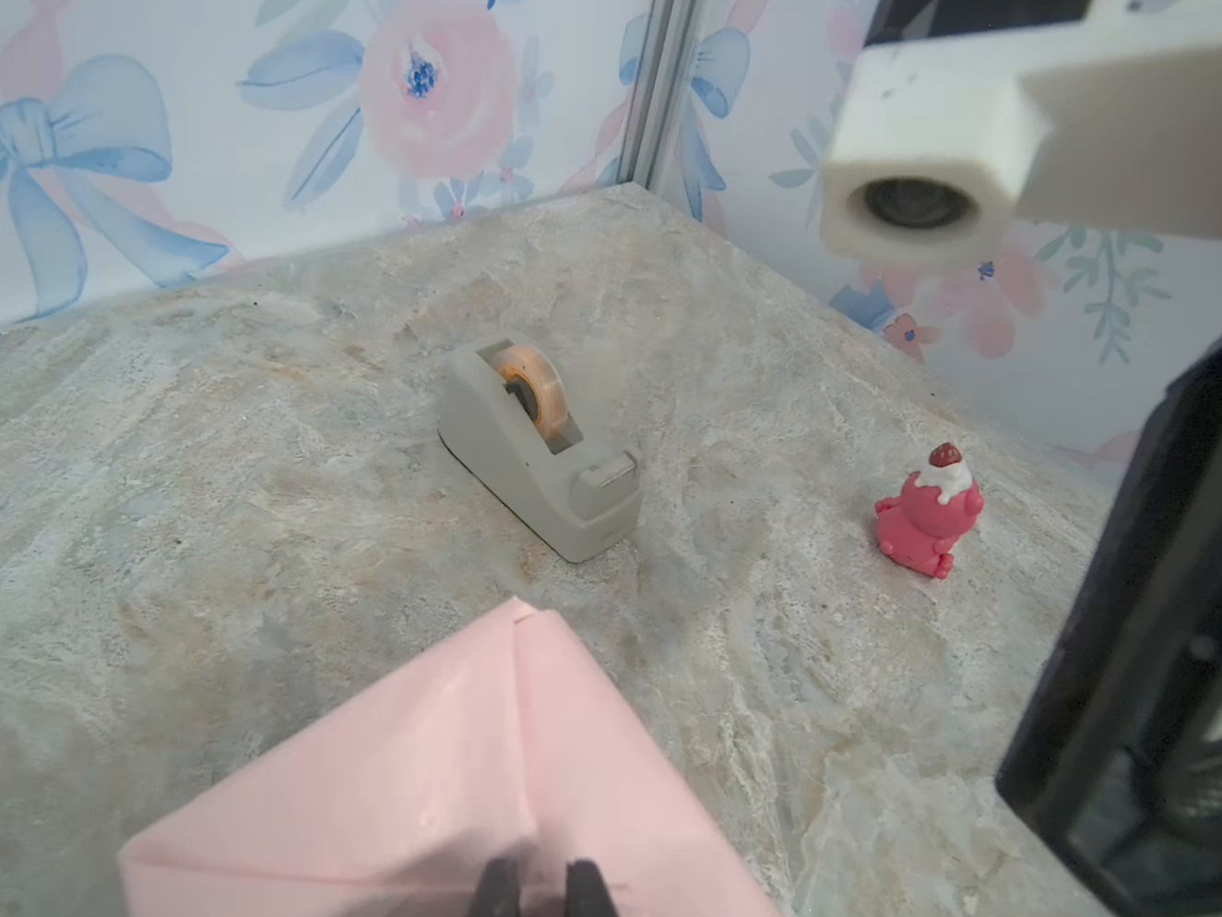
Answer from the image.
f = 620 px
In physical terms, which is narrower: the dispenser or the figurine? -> The figurine
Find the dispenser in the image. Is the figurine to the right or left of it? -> Right
